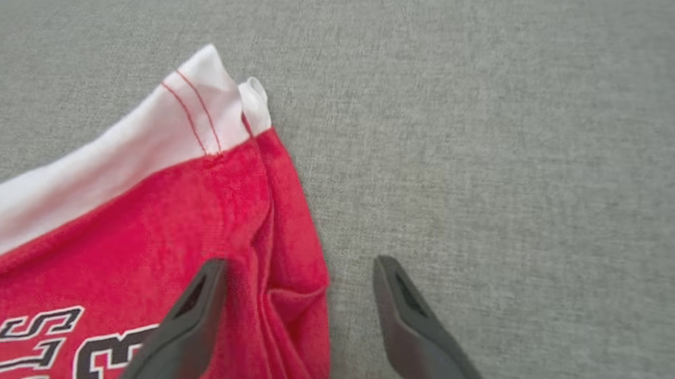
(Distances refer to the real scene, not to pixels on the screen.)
distance from the spot at column 636, row 206 to the spot at column 379, row 49:
12.5 cm
the spot at column 168, row 60 minus the spot at column 125, row 177 depth:
5.7 cm
the spot at column 636, row 206 depth estimate:
14.6 cm
depth at the spot at column 379, row 49:
19.0 cm
